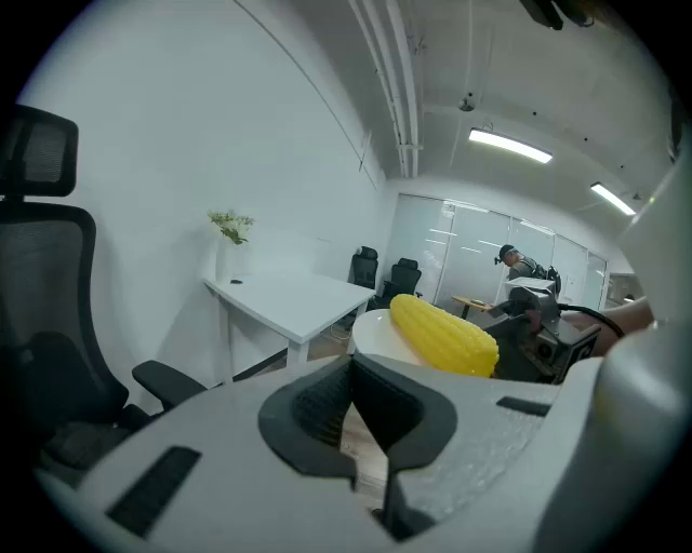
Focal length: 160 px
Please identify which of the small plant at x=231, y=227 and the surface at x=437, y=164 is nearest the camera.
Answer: The small plant at x=231, y=227
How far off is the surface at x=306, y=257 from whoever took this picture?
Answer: About 1.326 meters
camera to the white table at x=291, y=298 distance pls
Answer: About 0.661 meters
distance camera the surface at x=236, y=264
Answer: About 0.776 meters
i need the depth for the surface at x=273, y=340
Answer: About 1.182 meters
